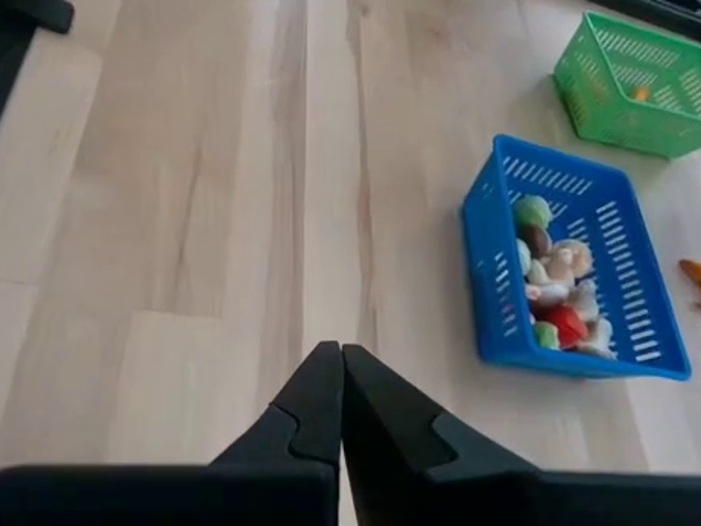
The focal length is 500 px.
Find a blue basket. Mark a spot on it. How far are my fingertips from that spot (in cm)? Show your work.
Where the fingertips would meet: at (345, 362), depth: about 10.9 cm
Blue basket: at (584, 187), depth: about 35.6 cm
Forward = object depth - fingertip depth = 35.6 - 10.9 = 24.7 cm
Right of the fingertips: about 19.8 cm
Down from the fingertips: about -8.4 cm
Distance = sqrt(forward^2 + right^2 + down^2) = sqrt(24.7^2 + 19.8^2 + (-8.4)^2) = 32.8 cm
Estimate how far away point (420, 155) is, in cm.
37.5
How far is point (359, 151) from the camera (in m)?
0.357
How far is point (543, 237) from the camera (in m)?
0.336
